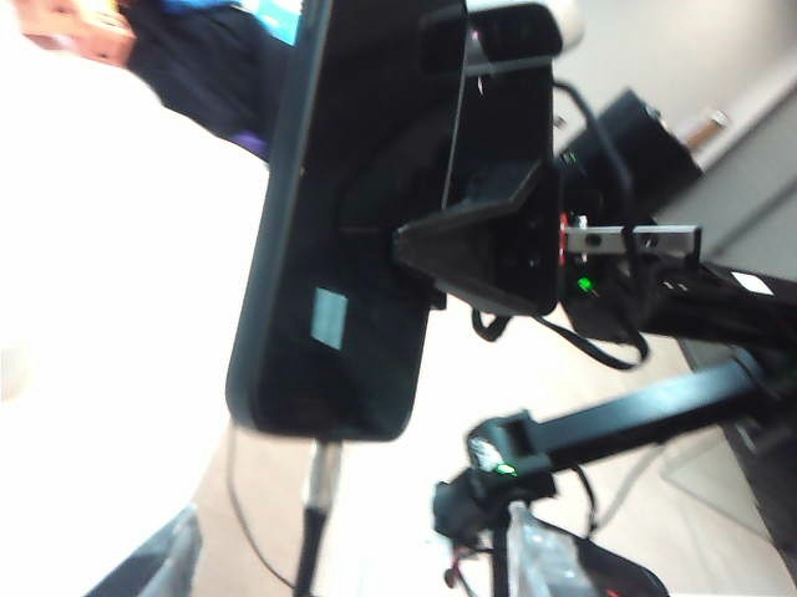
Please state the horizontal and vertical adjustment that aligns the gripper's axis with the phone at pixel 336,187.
left: 1.2 cm and up: 3.1 cm

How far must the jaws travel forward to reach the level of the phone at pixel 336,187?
about 8.8 cm

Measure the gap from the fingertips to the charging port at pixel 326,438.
about 7.0 cm

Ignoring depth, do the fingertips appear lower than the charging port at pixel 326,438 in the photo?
yes

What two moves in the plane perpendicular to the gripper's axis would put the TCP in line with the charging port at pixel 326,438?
left: 1.5 cm and down: 3.5 cm

